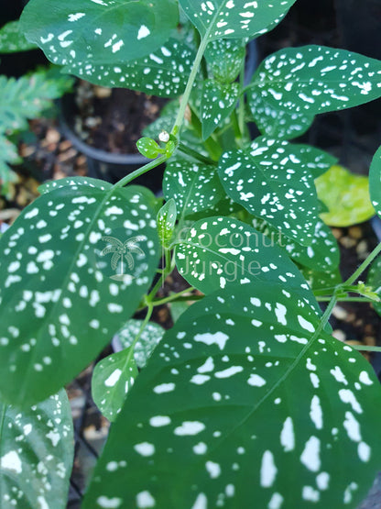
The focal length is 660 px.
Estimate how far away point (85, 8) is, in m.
0.327
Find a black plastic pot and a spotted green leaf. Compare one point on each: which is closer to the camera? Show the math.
Black plastic pot: at (106, 159), depth ≈ 61.6 cm
Spotted green leaf: at (233, 258), depth ≈ 33.3 cm
Comparison: 33.3 < 61.6
Closer to the camera: spotted green leaf
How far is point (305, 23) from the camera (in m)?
0.716
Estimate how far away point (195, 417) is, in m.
0.257
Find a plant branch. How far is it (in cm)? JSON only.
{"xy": [190, 86], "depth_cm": 33.9}
